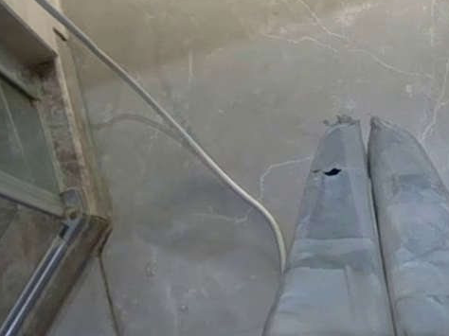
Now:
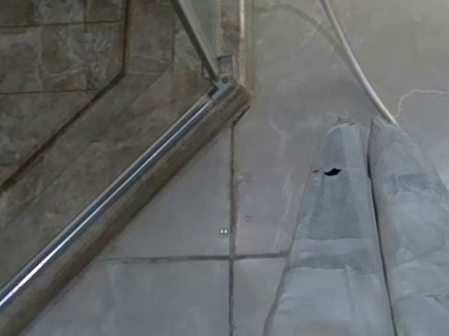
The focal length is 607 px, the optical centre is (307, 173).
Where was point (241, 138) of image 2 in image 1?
[110, 264]
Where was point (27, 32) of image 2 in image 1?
out of view
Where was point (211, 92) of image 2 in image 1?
[62, 232]
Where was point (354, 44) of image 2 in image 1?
[202, 134]
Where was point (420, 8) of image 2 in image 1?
[258, 79]
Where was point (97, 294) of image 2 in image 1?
out of view
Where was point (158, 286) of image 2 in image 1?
out of view
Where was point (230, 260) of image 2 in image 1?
out of view
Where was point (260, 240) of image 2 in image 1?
out of view
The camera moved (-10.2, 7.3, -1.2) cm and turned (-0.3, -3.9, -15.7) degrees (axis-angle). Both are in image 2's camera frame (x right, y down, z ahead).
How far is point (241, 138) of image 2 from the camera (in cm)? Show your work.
Match in image 1: (110, 264)
Lens distortion: small
With the camera's turn undone = (110, 264) rotated by (0.3, 3.9, 15.7) degrees = (138, 209)
Parallax in x = 138 - 241 = -103 px
Pixels from centre = 138 - 307 = -169 px
Depth = (focal length × move right - pixels from centre × move ahead) / parallax = (607 × (-10.2) - (-169) × (-1.2)) / (-103) = (-6191.4 - 202.8) / (-103) = -6394.2 / (-103) = 62.1 cm
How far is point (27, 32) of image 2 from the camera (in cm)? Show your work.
Match in image 1: out of view, so can't triangulate
Depth ≈ 64.1 cm
